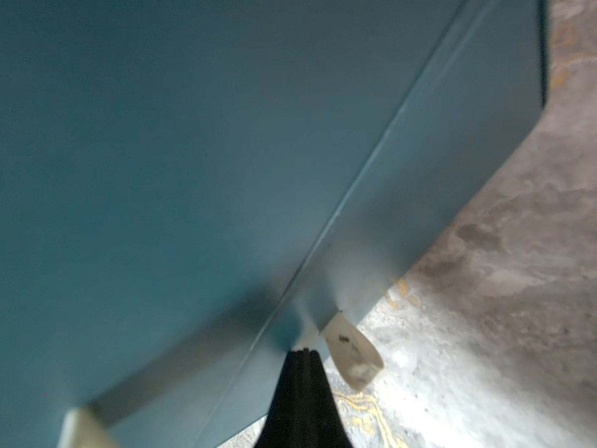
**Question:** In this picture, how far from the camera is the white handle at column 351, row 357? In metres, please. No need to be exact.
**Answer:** roughly 0.09 metres

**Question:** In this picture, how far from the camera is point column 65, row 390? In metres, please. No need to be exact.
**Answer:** roughly 0.04 metres

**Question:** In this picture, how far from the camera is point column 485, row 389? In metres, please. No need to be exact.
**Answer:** roughly 0.09 metres

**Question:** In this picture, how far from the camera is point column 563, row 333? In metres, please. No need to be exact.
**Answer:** roughly 0.08 metres

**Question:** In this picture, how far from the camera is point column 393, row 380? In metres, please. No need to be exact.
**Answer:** roughly 0.12 metres

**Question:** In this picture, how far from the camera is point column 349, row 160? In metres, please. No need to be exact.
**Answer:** roughly 0.04 metres

